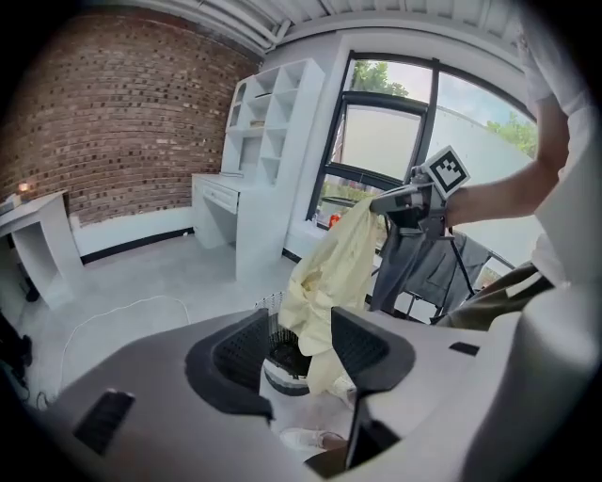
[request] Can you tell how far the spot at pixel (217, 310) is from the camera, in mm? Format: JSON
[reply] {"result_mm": 825}
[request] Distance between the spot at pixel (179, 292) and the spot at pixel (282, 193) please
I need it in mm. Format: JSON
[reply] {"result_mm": 1132}
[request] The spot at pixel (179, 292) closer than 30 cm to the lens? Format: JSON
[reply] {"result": false}
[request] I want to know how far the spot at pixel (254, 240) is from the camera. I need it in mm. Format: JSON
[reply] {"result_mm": 1119}
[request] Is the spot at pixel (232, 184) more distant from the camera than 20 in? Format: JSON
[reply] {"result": true}
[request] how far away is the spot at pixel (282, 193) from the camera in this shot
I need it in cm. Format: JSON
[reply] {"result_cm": 116.2}
